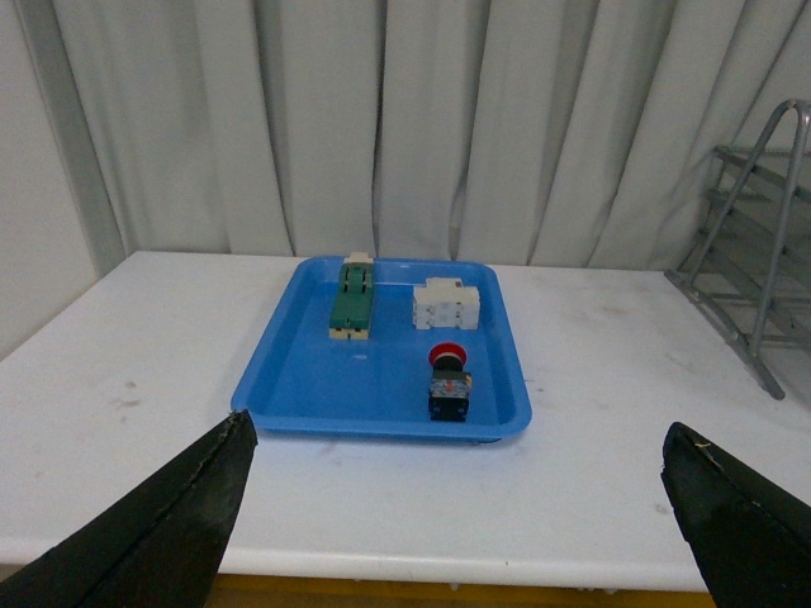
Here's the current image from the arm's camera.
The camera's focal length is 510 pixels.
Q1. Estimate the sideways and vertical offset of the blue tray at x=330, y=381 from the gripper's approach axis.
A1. left 3.3 inches, down 9.9 inches

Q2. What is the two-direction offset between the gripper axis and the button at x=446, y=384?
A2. right 1.2 inches, down 8.8 inches

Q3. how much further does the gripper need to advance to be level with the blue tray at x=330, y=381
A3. 13.1 inches

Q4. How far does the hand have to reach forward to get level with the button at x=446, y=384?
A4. 11.6 inches

